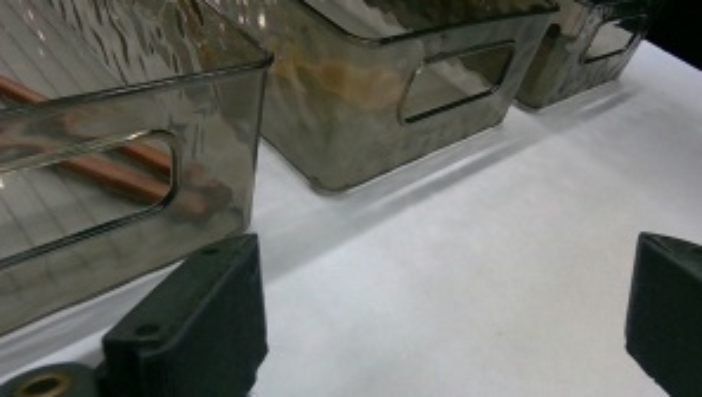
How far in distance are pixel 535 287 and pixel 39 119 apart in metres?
0.188

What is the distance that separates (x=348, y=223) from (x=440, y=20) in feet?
0.596

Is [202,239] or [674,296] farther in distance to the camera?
[202,239]

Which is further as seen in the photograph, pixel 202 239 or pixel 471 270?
pixel 471 270

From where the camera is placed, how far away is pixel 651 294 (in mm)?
86

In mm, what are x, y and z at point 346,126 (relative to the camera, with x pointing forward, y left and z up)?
(212, 1, 29)

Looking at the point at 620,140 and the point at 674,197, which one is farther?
the point at 620,140

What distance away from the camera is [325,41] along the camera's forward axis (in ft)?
0.643

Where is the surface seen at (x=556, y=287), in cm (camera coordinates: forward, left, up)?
(22.2, -9.3, -4.0)

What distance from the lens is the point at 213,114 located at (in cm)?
15.9

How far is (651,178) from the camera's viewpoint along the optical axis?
31.3 centimetres

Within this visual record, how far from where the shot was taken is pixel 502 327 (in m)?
0.199

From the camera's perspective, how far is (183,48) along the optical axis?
0.206 meters

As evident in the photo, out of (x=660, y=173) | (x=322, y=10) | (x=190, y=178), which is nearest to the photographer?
(x=190, y=178)

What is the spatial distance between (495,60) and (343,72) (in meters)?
0.129

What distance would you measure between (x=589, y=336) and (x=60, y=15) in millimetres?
313

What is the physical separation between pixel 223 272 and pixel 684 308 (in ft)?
0.246

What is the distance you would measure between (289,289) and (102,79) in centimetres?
15.3

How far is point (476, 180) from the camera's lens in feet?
0.886

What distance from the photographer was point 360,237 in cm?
22.3

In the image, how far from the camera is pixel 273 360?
17.1cm

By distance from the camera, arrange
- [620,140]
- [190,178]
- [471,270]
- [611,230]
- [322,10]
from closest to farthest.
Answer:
1. [190,178]
2. [471,270]
3. [611,230]
4. [620,140]
5. [322,10]

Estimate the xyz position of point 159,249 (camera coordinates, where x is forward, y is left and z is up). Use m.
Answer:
(0.182, 0.065, -0.018)
